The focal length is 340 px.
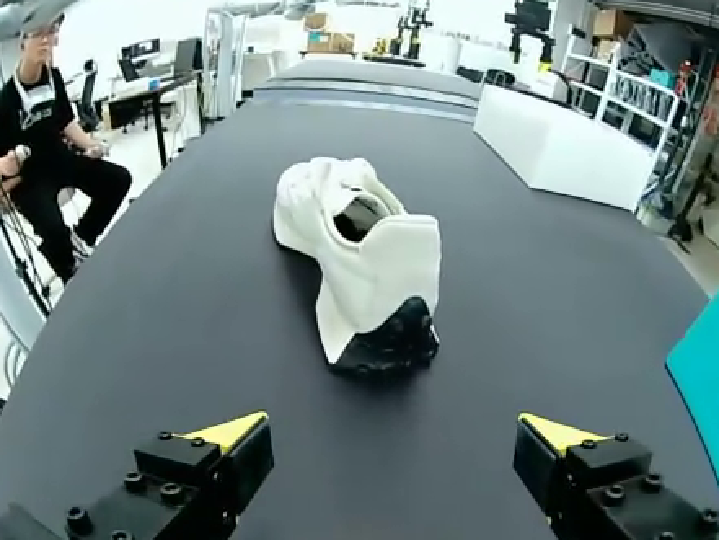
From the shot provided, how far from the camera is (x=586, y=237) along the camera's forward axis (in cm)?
46.2

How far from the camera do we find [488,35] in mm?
3462

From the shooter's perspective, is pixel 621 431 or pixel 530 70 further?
pixel 530 70

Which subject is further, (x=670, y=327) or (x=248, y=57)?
(x=248, y=57)

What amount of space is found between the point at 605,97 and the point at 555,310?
4.254 m

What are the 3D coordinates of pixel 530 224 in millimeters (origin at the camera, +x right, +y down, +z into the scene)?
(255, -73, 466)

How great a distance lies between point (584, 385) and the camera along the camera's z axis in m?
0.246

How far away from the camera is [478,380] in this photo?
25.2 cm

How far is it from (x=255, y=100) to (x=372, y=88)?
53.3cm

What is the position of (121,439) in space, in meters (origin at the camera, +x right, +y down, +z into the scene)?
(-0.180, 0.118, 0.184)

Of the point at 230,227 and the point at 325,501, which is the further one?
the point at 230,227

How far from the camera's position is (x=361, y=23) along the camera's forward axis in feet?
11.651

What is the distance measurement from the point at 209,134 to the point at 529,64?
434.6cm

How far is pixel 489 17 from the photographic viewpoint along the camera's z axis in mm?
3296

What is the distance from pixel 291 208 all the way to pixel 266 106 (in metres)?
0.755

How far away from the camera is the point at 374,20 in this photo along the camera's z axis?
11.487ft

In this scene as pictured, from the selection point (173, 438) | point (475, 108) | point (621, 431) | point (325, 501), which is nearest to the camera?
point (173, 438)

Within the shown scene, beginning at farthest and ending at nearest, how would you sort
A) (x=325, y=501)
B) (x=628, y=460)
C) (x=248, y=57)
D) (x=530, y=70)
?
(x=248, y=57)
(x=530, y=70)
(x=325, y=501)
(x=628, y=460)

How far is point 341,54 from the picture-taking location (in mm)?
3839

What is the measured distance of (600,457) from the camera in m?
0.057

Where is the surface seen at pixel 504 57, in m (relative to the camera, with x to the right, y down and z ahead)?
(1.696, -2.675, 3.371)

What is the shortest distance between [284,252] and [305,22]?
15.073ft

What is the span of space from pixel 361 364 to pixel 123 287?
0.879ft
